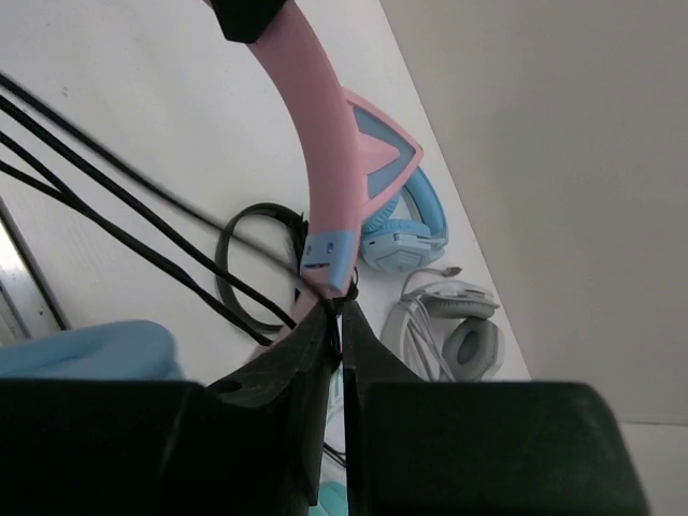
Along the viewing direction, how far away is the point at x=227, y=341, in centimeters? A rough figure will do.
About 44 centimeters
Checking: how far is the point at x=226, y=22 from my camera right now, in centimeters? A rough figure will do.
About 15 centimeters
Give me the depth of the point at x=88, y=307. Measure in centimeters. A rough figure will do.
About 36 centimeters
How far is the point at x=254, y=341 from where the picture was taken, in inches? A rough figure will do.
About 18 inches
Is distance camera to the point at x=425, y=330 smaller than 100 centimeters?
Yes
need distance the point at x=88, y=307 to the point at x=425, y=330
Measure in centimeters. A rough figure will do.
About 44 centimeters
